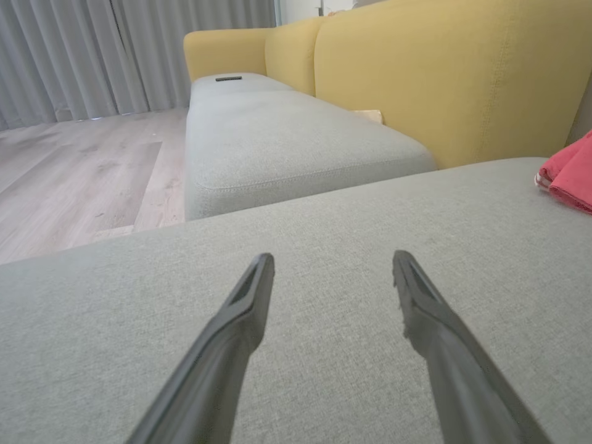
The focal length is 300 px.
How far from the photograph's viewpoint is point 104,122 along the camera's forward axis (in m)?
3.011

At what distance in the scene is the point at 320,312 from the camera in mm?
213

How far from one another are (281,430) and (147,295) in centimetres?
15.8

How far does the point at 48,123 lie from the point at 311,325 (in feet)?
13.094

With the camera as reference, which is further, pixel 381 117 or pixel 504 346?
pixel 381 117

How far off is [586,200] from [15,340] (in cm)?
54.0

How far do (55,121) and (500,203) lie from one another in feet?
13.142

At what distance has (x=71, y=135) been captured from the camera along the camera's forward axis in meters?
2.612

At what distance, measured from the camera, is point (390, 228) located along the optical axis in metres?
0.300

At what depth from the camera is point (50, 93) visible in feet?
10.129

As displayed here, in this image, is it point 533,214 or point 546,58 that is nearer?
point 533,214

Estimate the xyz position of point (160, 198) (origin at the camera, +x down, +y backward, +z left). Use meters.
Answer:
(-0.098, -1.361, 0.575)

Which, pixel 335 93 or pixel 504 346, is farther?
pixel 335 93

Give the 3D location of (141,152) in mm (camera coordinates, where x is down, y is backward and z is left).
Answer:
(-439, -2017, 966)

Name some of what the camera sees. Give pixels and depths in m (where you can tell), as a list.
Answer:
- yellow sofa backrest [454, 74]: 0.628 m
- small dark remote [229, 78]

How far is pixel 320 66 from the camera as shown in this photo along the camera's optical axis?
1.415 meters

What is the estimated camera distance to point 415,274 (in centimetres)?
8.5

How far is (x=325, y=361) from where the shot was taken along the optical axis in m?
0.180
